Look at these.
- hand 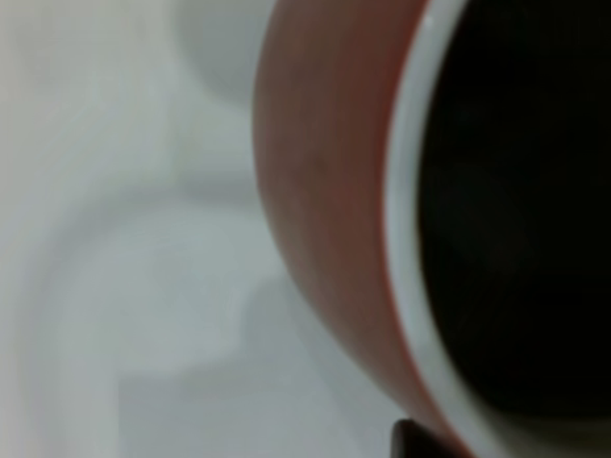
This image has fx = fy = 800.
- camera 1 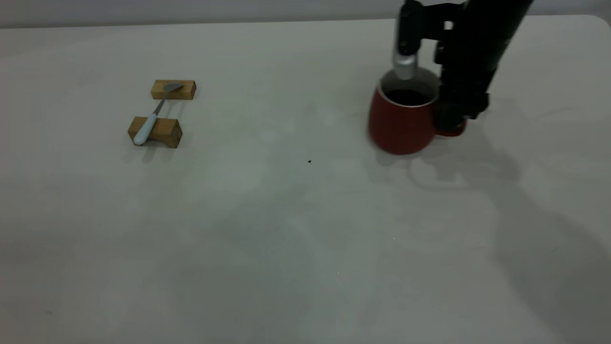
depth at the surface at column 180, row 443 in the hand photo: 17 centimeters
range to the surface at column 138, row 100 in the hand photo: 16 centimeters
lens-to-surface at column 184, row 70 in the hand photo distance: 16 centimeters
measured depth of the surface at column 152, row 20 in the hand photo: 15 centimeters
